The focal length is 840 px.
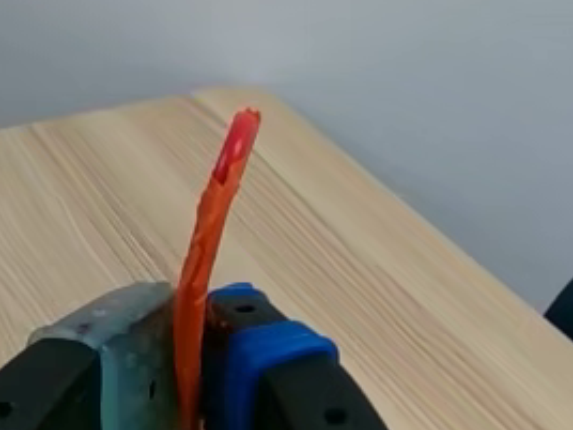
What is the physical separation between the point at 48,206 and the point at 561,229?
0.530 metres

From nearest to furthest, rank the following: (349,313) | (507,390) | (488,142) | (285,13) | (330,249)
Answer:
(507,390) → (349,313) → (330,249) → (285,13) → (488,142)

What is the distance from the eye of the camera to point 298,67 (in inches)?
31.52

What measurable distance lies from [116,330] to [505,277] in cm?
86.1

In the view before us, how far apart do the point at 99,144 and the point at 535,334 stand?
37.9 centimetres

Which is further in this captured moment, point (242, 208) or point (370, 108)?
point (370, 108)

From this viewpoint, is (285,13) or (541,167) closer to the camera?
(285,13)

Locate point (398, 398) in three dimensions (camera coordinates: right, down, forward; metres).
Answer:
(0.068, 0.111, 0.501)

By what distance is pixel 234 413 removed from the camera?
105 mm

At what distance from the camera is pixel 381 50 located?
78.5 cm

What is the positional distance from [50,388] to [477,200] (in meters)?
0.808

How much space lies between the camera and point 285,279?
22.94 inches

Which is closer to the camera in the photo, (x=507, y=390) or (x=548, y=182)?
(x=507, y=390)

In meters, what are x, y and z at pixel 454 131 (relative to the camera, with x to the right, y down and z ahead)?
(0.162, -0.079, 0.825)

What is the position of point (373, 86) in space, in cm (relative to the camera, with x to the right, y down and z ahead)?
(8.1, -11.9, 80.5)

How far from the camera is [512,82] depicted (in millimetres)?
792

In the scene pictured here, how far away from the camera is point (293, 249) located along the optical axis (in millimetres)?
612

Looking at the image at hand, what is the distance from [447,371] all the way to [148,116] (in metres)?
0.367

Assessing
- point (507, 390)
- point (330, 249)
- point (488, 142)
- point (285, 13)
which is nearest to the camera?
point (507, 390)

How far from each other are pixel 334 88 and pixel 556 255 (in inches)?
12.04

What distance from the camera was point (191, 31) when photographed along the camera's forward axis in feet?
2.580

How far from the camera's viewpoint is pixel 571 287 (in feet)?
1.898

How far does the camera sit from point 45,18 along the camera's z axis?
2.579 ft
